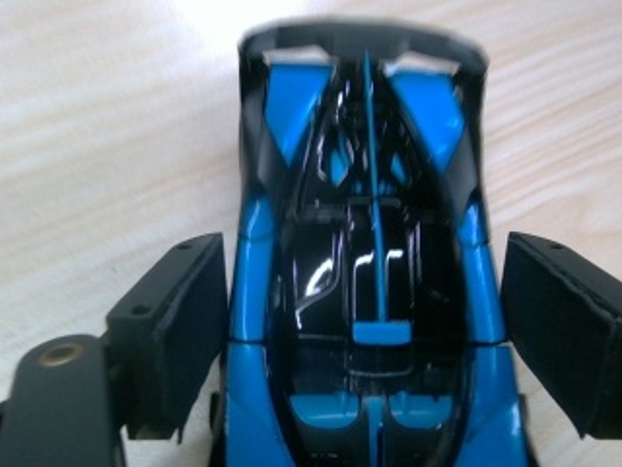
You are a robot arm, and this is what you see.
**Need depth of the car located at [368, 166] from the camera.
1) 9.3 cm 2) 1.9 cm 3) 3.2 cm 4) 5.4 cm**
1

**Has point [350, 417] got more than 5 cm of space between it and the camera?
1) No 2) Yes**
2

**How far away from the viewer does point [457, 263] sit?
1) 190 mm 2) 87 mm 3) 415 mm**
2

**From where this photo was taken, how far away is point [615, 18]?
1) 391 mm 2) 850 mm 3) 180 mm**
3

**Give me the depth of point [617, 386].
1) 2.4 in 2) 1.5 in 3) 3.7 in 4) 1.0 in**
1

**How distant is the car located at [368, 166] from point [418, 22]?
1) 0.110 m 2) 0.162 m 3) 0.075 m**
1

